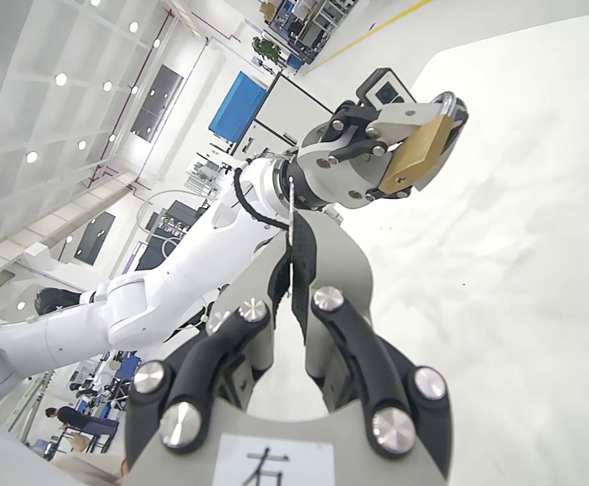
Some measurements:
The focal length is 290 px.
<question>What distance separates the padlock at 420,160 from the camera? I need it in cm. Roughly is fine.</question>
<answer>15</answer>
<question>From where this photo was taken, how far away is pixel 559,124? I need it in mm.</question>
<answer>289</answer>
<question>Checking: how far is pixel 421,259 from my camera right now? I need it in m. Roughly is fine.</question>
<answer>0.38</answer>
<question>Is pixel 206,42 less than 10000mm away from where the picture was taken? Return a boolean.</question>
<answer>True</answer>
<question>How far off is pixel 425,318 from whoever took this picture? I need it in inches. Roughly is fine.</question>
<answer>13</answer>
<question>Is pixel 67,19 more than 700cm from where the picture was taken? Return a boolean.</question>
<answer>False</answer>
